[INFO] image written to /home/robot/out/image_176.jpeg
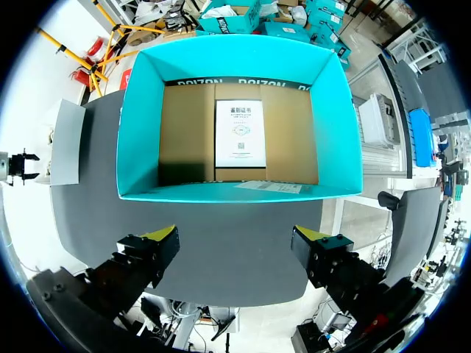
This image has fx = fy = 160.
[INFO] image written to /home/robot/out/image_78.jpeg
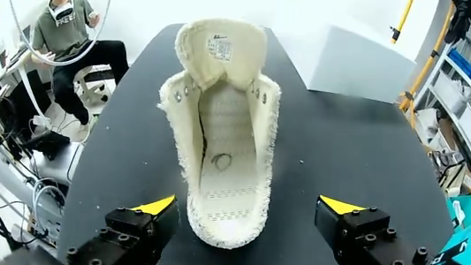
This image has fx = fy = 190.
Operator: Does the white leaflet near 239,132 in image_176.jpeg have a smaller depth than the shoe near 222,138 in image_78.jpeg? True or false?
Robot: False.
